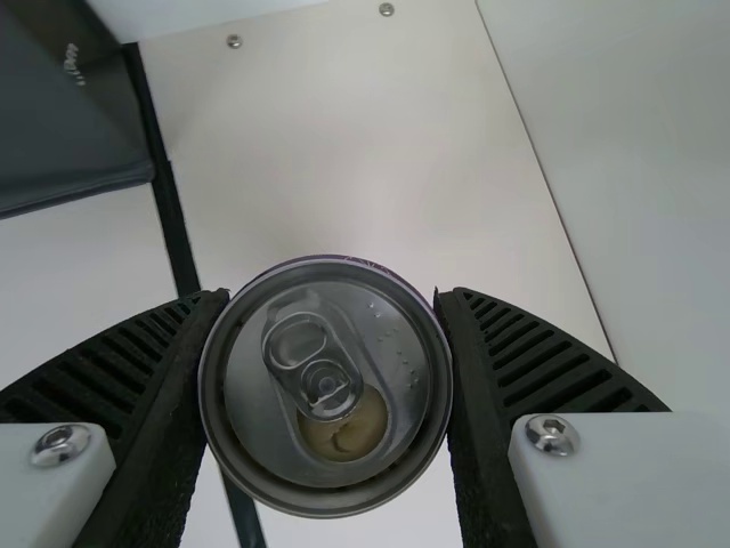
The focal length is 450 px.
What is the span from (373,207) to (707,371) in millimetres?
256

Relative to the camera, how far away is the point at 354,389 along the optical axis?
0.090m

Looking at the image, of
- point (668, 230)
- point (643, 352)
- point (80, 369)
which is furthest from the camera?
point (643, 352)

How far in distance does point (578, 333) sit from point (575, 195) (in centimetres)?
11.1

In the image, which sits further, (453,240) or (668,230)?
(453,240)

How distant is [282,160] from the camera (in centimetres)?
36.8

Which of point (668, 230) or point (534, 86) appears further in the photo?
point (534, 86)

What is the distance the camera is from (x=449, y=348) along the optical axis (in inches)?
3.82

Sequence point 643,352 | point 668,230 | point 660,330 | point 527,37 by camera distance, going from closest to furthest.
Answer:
point 668,230
point 660,330
point 643,352
point 527,37

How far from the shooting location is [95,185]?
345mm

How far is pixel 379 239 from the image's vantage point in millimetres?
362

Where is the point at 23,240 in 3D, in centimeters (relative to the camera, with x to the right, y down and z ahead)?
(-26.2, -2.5, 33.9)

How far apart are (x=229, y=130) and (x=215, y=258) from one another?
10.8 cm

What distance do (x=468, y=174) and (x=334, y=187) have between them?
113mm

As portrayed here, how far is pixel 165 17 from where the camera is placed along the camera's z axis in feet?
1.195

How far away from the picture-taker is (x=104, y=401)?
0.077 m

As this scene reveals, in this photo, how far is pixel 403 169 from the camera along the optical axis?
0.374 m

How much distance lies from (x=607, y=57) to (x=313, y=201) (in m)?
0.229

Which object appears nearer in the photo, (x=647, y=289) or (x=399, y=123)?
(x=647, y=289)

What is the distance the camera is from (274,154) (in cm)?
36.8

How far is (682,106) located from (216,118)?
32.8 centimetres

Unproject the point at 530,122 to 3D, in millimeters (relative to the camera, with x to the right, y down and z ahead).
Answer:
(143, -131, 386)

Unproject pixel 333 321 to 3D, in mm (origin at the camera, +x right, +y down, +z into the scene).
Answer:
(-7, 10, 96)
